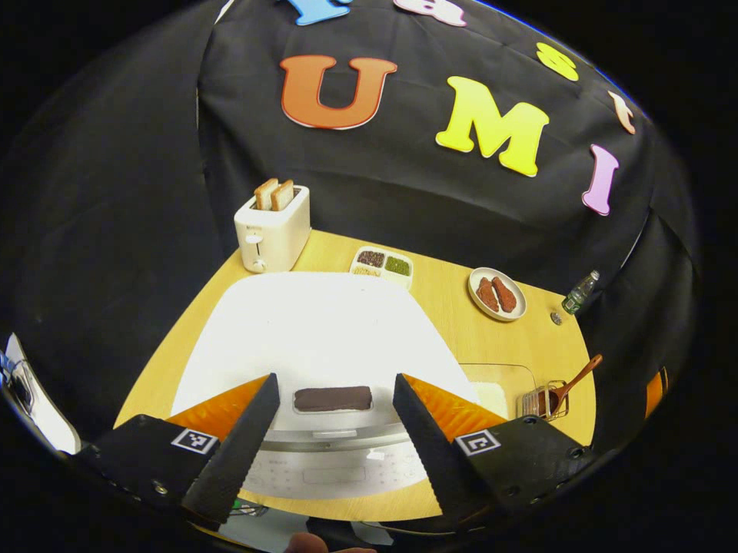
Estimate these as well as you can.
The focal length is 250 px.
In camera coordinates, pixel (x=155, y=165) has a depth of 403 mm.
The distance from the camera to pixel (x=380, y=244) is 777 mm.
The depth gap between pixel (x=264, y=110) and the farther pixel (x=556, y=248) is 255 mm.
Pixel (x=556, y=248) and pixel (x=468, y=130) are 597 mm apart.
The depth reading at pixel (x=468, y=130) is 512 mm.
